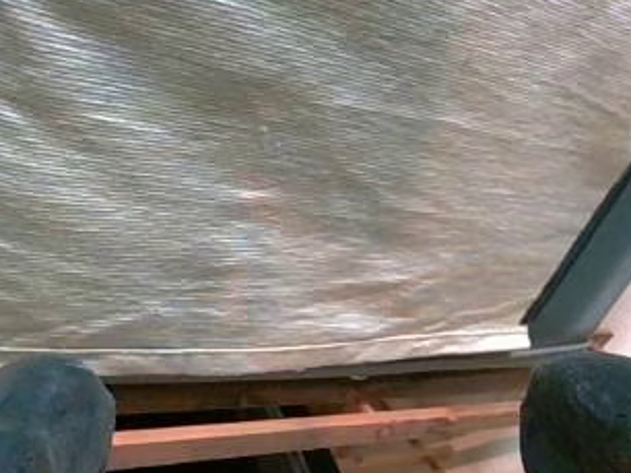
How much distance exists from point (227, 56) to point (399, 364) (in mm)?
217

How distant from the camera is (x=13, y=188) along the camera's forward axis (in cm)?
25.4

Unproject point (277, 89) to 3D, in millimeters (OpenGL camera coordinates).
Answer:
(-13, 49, -286)

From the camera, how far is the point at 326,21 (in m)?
0.282

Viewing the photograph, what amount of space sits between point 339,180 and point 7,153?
0.129m

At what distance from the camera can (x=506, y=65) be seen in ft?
1.117

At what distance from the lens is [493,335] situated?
46.3 centimetres

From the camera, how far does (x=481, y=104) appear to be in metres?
0.345

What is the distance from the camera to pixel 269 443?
38.0 centimetres

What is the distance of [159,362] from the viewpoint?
1.067ft

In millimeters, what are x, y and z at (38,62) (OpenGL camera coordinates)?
(-82, 50, -241)

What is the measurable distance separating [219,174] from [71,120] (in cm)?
6.0

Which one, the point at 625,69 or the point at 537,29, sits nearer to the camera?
the point at 537,29

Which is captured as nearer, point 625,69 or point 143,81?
point 143,81

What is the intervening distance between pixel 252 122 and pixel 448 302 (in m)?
0.173

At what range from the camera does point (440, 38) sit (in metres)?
0.312

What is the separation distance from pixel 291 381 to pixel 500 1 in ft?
0.637

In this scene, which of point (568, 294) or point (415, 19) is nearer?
point (415, 19)

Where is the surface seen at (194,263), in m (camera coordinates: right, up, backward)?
(-0.046, -0.011, -0.307)

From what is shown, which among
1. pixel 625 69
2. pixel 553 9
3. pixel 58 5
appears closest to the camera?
pixel 58 5

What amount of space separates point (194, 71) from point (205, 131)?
2.2 cm

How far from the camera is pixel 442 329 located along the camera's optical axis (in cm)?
43.0

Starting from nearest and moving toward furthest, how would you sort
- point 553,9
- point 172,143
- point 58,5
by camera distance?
point 58,5
point 172,143
point 553,9
